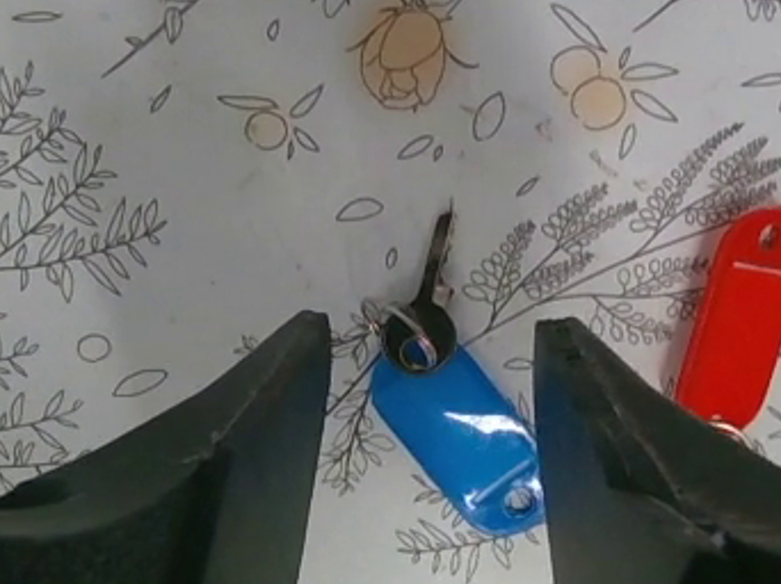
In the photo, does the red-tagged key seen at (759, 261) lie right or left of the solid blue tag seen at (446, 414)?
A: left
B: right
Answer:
B: right
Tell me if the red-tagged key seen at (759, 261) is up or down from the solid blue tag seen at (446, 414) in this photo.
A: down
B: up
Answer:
B: up
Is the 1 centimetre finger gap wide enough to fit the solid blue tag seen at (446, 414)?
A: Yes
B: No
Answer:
B: No
